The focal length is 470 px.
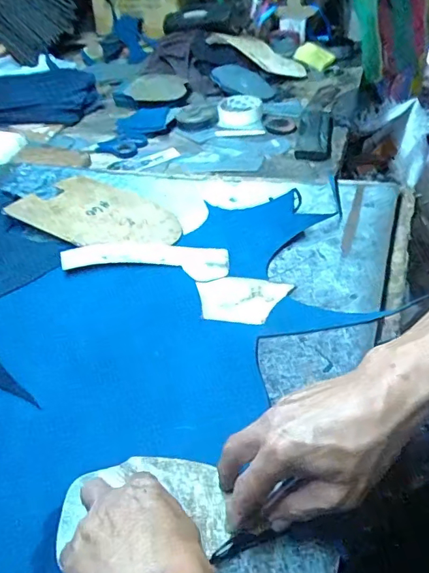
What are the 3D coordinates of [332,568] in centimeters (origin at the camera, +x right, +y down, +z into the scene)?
(8.3, 19.8, 32.5)

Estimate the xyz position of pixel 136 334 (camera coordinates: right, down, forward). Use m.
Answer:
(-0.086, 0.053, 0.511)

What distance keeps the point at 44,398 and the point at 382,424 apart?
1.071 feet

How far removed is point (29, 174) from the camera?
79.1 cm

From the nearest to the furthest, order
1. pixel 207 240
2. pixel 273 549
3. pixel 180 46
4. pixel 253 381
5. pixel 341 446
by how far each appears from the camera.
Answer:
pixel 341 446, pixel 273 549, pixel 253 381, pixel 207 240, pixel 180 46

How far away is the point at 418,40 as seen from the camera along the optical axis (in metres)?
1.187

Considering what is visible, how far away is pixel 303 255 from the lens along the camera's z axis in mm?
557

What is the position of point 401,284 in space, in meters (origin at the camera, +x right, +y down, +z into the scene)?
(0.203, -0.002, 0.508)

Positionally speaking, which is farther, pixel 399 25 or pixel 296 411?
pixel 399 25

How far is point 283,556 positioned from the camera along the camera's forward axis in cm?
33.4

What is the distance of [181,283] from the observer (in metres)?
0.548

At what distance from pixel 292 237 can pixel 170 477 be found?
1.032 feet

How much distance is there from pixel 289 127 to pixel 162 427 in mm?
620

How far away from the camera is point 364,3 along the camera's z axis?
1028 mm

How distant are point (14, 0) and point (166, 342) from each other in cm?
113.9

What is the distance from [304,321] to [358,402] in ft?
0.652

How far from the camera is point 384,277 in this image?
508 millimetres

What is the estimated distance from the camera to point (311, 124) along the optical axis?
2.770 ft

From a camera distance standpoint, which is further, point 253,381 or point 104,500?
point 253,381

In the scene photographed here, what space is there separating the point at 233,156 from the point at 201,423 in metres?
0.518

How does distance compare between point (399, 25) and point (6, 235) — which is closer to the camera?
point (6, 235)

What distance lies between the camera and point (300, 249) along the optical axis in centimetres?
56.3

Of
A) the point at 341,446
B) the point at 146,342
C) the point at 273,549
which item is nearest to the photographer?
the point at 341,446
